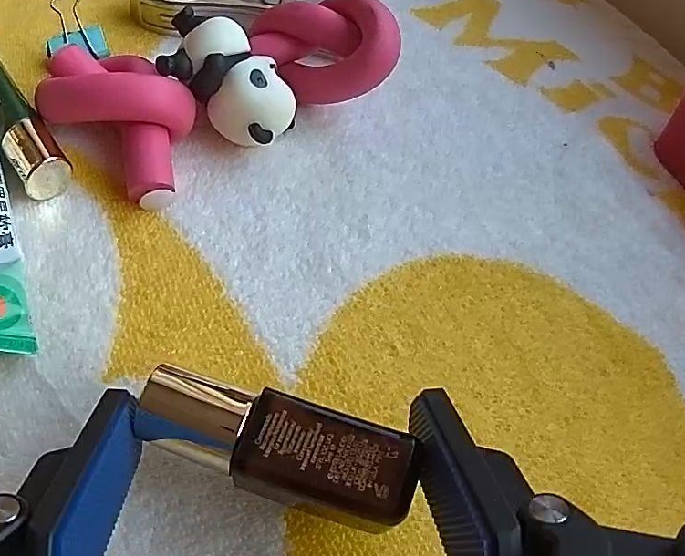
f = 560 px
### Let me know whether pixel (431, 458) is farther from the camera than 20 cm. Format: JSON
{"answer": false}

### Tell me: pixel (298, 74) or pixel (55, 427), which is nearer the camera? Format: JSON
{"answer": "pixel (55, 427)"}

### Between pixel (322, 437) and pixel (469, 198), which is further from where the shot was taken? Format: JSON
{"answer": "pixel (469, 198)"}

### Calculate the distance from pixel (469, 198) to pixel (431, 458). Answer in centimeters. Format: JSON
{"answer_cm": 11.6}

